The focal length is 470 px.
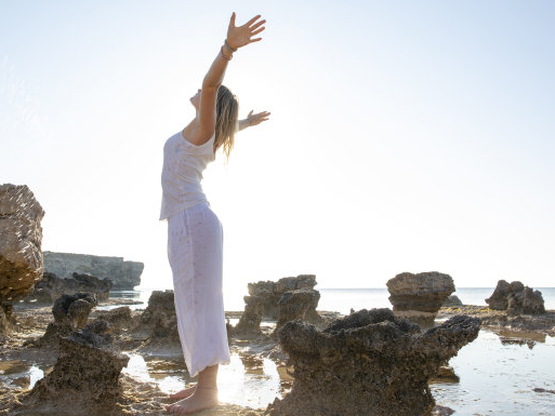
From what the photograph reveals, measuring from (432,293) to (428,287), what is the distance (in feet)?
0.60

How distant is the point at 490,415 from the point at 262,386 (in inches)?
79.9

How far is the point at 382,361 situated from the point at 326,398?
1.49 feet

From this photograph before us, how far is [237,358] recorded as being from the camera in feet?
22.2

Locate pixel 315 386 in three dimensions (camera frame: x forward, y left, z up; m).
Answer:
(3.25, -0.26, -1.23)

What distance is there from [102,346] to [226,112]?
80.0 inches

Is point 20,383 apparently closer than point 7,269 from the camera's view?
Yes

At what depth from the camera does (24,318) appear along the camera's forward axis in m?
11.9

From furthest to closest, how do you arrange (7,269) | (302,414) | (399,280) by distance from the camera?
(399,280), (7,269), (302,414)

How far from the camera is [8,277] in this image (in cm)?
707

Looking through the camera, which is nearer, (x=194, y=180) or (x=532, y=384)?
(x=194, y=180)

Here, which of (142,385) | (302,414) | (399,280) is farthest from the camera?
(399,280)

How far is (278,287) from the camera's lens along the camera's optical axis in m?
17.6

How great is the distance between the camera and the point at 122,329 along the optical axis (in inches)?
401

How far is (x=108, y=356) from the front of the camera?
3.50 meters

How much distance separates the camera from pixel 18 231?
6958 millimetres

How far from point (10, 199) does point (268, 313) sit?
39.9 feet

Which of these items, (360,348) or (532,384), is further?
(532,384)

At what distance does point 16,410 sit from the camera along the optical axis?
3187 millimetres

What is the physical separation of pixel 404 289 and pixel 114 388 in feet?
38.6

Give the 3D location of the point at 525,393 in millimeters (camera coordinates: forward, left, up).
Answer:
(4556, -2365, -1776)

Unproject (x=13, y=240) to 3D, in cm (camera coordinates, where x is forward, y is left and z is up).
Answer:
(680, 386, -47)

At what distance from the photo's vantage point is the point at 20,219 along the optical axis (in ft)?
23.0
